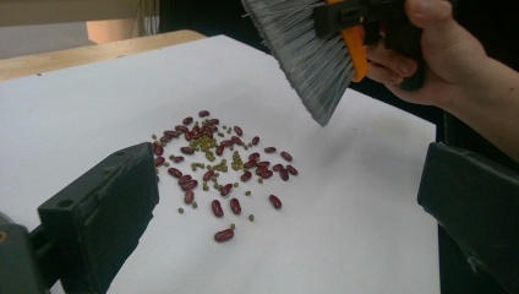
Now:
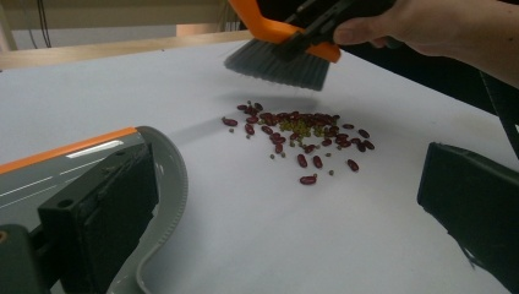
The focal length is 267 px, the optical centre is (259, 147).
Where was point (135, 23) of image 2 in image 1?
[26, 25]
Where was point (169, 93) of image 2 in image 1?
[43, 140]
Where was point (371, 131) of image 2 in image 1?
[293, 151]
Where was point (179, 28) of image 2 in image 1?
[90, 29]
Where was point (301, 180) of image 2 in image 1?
[216, 237]
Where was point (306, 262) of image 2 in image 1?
out of view
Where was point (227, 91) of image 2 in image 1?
[125, 124]
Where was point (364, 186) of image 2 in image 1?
[288, 227]
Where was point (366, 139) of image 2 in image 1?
[289, 163]
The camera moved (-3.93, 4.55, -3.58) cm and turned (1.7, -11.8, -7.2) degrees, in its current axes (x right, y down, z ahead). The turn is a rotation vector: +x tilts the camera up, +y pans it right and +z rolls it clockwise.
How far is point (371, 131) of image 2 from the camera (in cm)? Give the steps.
In image 1: (293, 151)
Lens distortion: small
Without the rotation = (293, 151) rotated by (-1.7, 11.8, 7.2) degrees = (350, 167)
Parallax in y = 167 - 131 = 36 px
Pixels from centre = 167 - 147 = 20 px
Depth = (focal length * move down - pixels from centre * move ahead) / parallax = (267 * 4.55 - 20 * (-3.58)) / 36 = (1214.85 - (-71.6)) / 36 = 1286.45 / 36 = 35.7 cm
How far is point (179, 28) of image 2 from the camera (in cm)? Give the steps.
In image 1: (90, 29)
Lens distortion: small
Without the rotation = (90, 29) rotated by (-1.7, 11.8, 7.2) degrees = (174, 34)
Parallax in y = 34 - 28 = 6 px, too small to triangulate
Estimated depth ~ 167.2 cm
